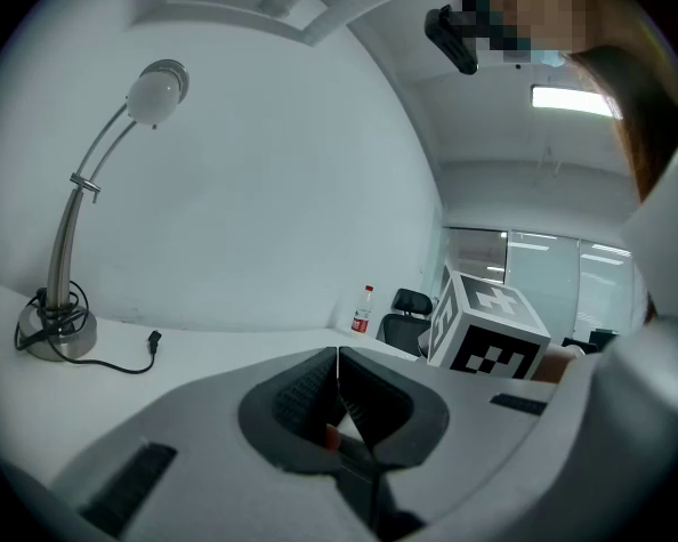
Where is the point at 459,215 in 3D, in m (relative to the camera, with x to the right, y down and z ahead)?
(1.801, -0.822, 2.204)

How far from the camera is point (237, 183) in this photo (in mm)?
376

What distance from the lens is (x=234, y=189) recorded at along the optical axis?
0.374 metres

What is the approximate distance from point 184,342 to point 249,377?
1.208 feet

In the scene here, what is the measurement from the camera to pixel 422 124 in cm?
161.1

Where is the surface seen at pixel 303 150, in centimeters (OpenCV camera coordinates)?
(-11.8, -40.0, 49.0)

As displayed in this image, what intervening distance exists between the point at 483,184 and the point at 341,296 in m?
2.868

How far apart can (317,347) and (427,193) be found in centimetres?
172.8

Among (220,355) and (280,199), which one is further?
(280,199)

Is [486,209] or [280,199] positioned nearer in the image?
[280,199]

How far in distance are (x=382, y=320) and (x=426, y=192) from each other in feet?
4.223

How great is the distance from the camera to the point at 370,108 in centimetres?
70.2

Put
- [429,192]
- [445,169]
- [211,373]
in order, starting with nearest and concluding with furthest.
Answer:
[211,373]
[429,192]
[445,169]

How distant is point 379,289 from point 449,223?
6.744 ft

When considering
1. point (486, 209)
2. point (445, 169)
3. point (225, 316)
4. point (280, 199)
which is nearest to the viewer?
point (225, 316)

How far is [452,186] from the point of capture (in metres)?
2.261

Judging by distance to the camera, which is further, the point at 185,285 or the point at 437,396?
the point at 185,285

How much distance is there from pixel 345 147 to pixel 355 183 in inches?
6.23

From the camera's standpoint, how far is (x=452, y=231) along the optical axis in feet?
7.766

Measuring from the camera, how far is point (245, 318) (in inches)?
17.91

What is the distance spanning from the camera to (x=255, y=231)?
43.7 cm

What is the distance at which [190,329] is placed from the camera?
0.342 m

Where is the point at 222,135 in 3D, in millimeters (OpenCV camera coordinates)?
(-295, -340, 311)
